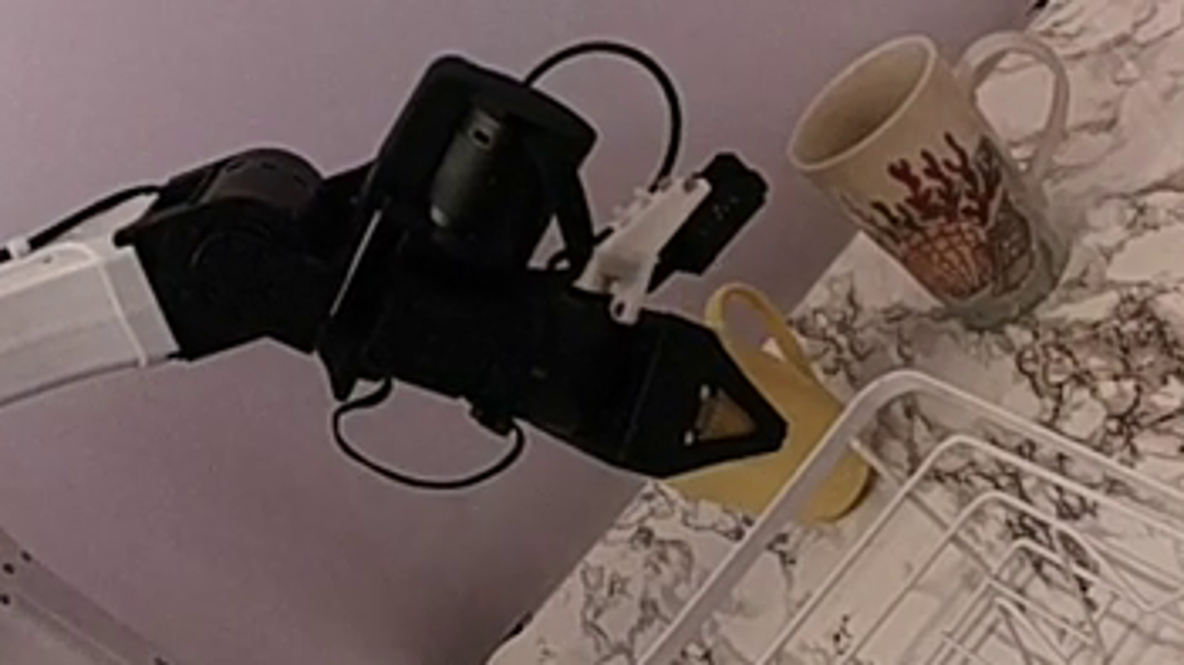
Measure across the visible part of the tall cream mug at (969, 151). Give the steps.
Actual span: about 14.4 cm
Edge pixels: (865, 54), (1065, 240)
Apparent span = sqrt((1065 - 865)^2 + (240 - 54)^2) = 273 px
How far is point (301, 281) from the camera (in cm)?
41.2
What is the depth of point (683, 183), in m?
0.50
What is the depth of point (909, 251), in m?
0.58
